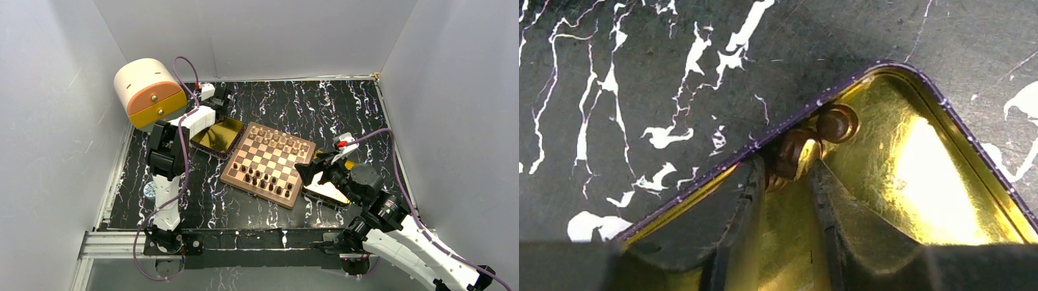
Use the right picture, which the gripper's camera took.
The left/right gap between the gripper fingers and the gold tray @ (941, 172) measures 59 mm right.
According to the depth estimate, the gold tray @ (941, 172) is 170 mm from the camera.
